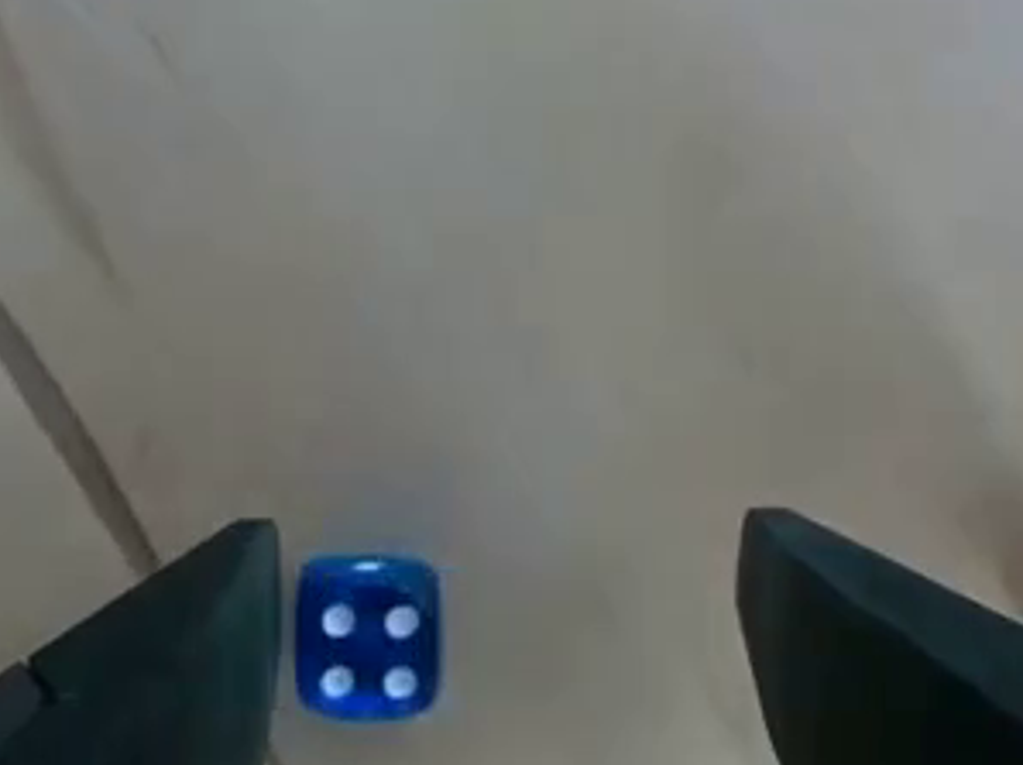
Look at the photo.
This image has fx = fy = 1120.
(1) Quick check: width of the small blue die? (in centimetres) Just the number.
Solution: 1.3
